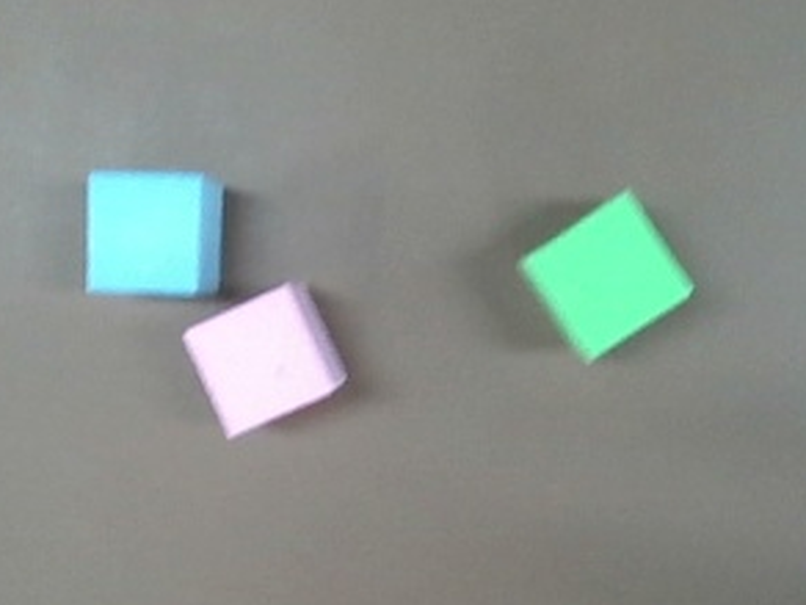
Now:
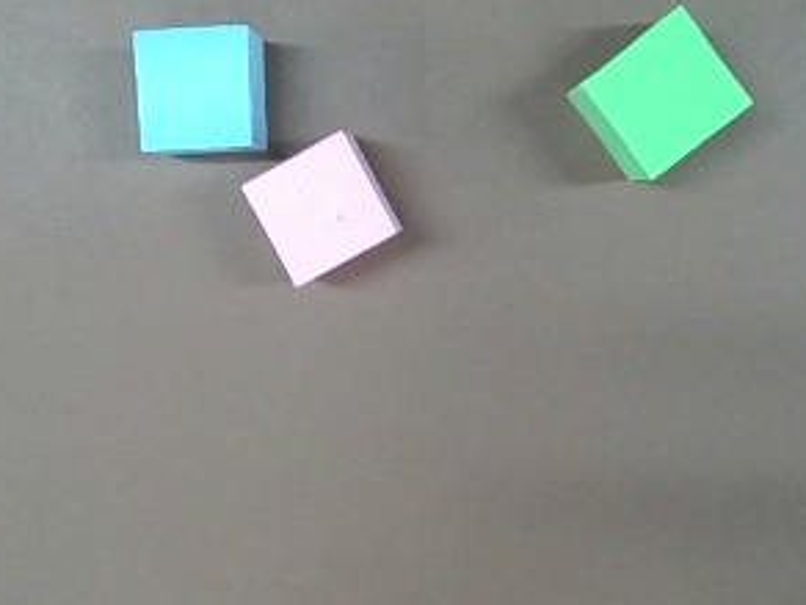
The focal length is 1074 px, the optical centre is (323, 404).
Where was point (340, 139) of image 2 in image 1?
[289, 291]
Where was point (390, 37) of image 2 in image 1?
[346, 192]
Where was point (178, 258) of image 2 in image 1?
[121, 390]
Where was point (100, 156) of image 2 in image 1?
[49, 288]
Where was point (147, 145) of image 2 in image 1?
[94, 284]
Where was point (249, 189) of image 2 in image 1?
[193, 334]
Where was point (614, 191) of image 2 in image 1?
[556, 360]
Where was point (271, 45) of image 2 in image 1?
[231, 191]
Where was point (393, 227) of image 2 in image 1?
[332, 383]
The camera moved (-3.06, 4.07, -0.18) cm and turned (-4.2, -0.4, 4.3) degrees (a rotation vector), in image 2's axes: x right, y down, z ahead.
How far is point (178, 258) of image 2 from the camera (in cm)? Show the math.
Match in image 1: (121, 390)
Lens distortion: small
Without the rotation = (121, 390) rotated by (4.2, 0.4, -4.3) degrees = (125, 326)
Shift in y = 326 - 258 = 68 px
Pixels from centre = 326 - 404 = -78 px
Depth = (focal length * move down - pixels from centre * move ahead) / shift = (1074 * 4.07 - (-78) * (-0.18)) / 68 = (4371.18 - 14.04) / 68 = 4357.14 / 68 = 64.1 cm
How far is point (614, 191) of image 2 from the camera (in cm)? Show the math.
Match in image 1: (556, 360)
Lens distortion: small
Without the rotation = (556, 360) rotated by (4.2, 0.4, -4.3) degrees = (558, 263)
Shift in y = 263 - 191 = 72 px
Pixels from centre = 263 - 404 = -141 px
Depth = (focal length * move down - pixels from centre * move ahead) / shift = (1074 * 4.07 - (-141) * (-0.18)) / 72 = (4371.18 - 25.38) / 72 = 4345.8 / 72 = 60.4 cm
